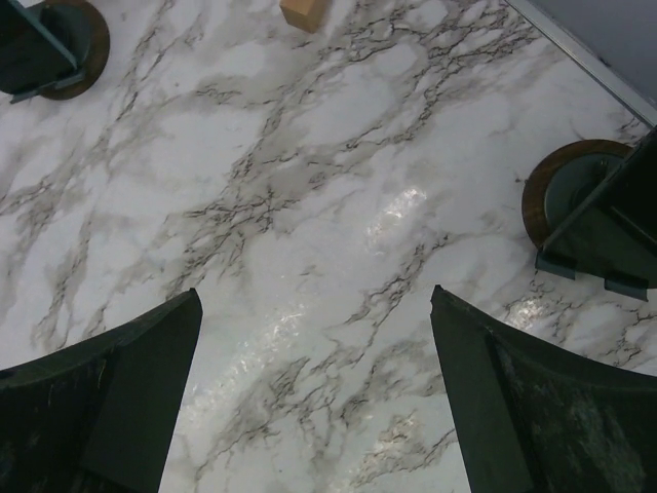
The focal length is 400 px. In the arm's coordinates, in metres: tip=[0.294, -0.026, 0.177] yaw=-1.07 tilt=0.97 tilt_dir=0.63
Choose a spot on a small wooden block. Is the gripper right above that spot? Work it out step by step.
Small wooden block: pixel (304, 14)
Going straight down, the gripper lands at: (364, 292)
Gap right in the picture ≈ -0.036 m
Gap up in the picture ≈ 0.209 m
Picture right, in the arm's axes = (cos(yaw), sin(yaw)) = (cos(-1.07), sin(-1.07)) = (0.480, -0.877)
Picture up, in the arm's axes = (-sin(yaw), cos(yaw)) = (0.877, 0.480)
Move = gap right × picture right + gap up × picture up = -0.036 × (0.480, -0.877) + 0.209 × (0.877, 0.480) = (0.166, 0.132) m
New position = tip + move = (0.294, -0.026) + (0.166, 0.132) = (0.460, 0.106) m
Length of the move = √(0.166² + 0.132²) = 0.212 m
Lined up (within 0.02 m)? 0.212 ≥ 0.02, so no
